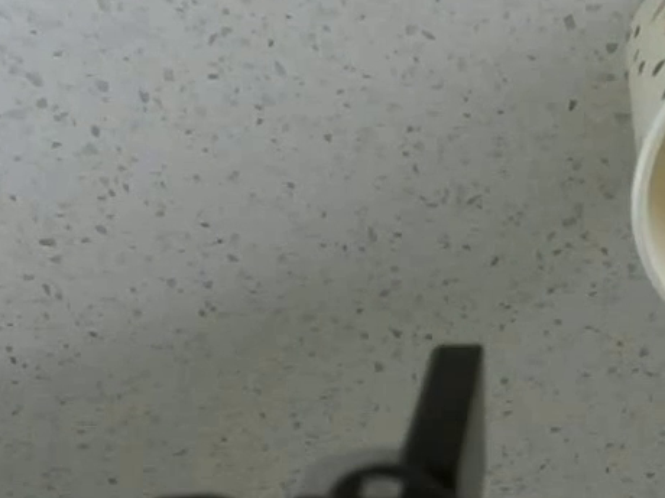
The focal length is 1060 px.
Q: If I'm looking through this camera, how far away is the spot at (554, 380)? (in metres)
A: 0.391
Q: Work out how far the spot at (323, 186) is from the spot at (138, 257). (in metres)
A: 0.068
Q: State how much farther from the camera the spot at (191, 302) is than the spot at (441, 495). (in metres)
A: 0.273
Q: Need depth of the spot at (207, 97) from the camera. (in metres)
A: 0.350
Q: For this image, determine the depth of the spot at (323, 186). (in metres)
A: 0.362
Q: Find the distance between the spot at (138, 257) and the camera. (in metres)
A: 0.380
